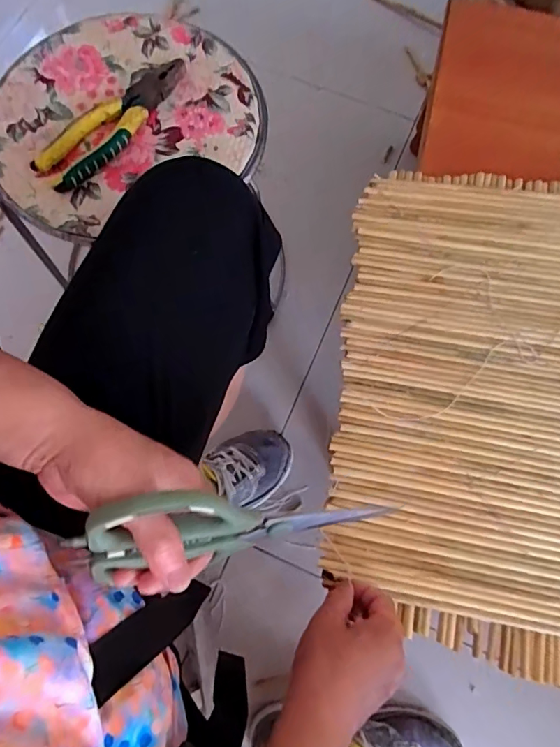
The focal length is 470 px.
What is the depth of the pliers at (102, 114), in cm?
48.0
